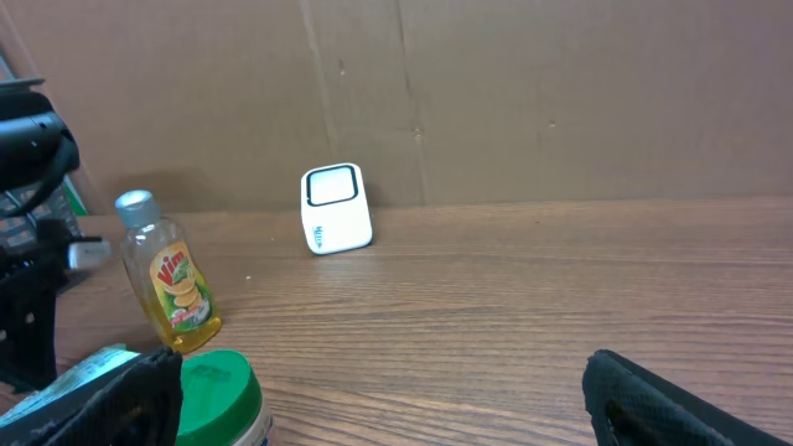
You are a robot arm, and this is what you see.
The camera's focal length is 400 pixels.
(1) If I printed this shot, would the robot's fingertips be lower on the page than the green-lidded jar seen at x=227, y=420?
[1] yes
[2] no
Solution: 2
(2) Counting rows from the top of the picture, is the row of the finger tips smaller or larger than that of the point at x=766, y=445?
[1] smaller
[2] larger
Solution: 1
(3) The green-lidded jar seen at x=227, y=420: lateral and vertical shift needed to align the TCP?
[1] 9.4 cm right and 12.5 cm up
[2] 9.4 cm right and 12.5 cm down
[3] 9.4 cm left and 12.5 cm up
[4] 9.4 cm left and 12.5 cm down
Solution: 4
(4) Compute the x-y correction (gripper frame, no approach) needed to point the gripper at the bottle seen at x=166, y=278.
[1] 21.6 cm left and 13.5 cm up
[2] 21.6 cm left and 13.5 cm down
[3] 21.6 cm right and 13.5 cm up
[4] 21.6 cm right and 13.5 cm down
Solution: 2
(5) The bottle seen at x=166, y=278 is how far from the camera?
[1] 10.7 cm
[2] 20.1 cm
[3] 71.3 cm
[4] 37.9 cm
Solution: 4
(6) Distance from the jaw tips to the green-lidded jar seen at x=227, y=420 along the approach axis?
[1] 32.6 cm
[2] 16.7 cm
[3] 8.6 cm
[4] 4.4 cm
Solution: 3
